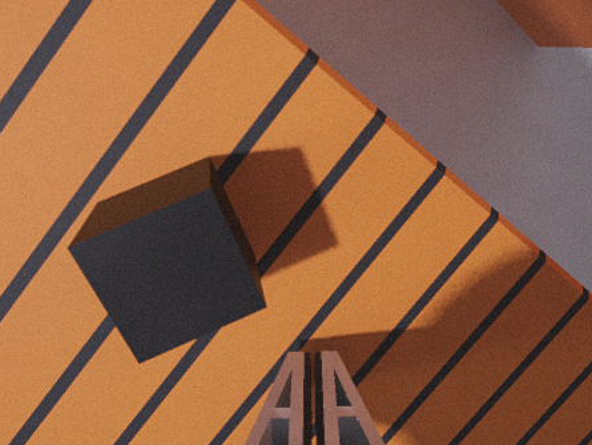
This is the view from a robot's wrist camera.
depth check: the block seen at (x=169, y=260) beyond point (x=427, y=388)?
no
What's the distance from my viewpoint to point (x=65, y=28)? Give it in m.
0.102 m
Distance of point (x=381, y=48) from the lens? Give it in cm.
74.2 cm
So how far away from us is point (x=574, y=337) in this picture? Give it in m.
0.153 m
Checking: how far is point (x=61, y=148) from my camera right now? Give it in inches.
4.3 in
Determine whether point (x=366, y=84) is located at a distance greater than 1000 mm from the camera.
no
